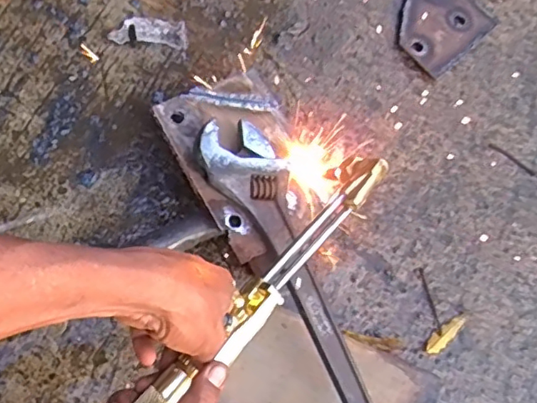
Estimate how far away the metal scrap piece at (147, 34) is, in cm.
69.1
